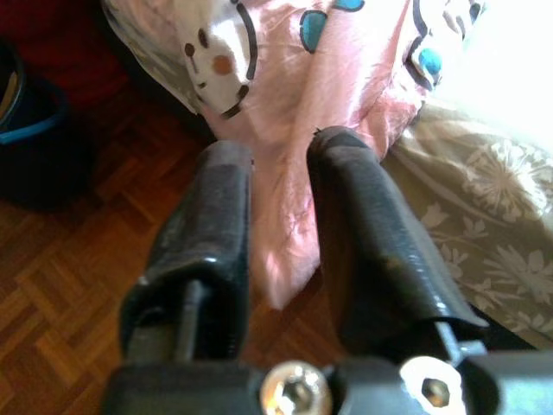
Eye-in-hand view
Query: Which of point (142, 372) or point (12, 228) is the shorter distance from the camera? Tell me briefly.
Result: Point (142, 372) sits closer.
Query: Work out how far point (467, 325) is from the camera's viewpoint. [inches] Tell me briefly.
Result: Around 2.7 inches.
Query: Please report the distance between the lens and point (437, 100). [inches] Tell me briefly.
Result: Estimated at 15.2 inches.
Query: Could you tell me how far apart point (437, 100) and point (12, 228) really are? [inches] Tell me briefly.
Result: The distance is about 38.4 inches.
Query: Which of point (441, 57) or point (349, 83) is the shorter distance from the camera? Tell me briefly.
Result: Point (349, 83) is nearer the lens.
